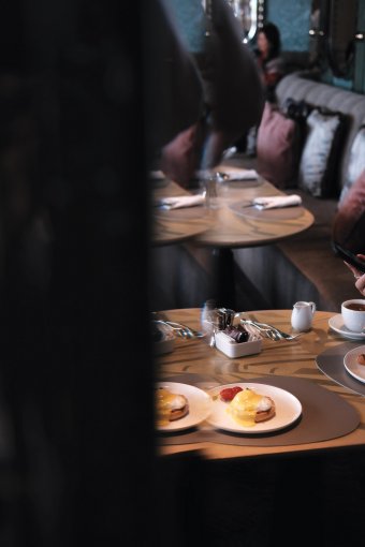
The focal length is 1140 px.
1. Work out how far the plate of pastry at (252, 408) is from the camera's viewpoint. Give it in feet.
9.2
2. Which of these is closer to the viewer: the white round plate at (263, 427) or the silver fork at (269, 330)?
white round plate
3. How far does the camera sit from the leather placemat at (304, 430), in feet?
9.1
4. Check whether the spot at (133, 169) lies at a greater depth than the spot at (329, 287).
Nope
5. What's the depth of the spot at (142, 159) in this frame, in feet?
4.2
